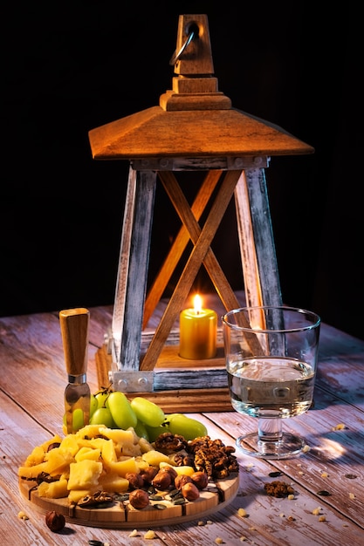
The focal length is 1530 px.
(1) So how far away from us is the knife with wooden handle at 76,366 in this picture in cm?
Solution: 139 cm
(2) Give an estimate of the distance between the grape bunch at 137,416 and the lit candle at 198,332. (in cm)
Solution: 21 cm
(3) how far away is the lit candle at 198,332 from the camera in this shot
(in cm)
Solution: 160 cm
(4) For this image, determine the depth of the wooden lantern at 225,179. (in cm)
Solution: 153 cm
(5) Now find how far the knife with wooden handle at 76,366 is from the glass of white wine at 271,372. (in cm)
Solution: 18 cm
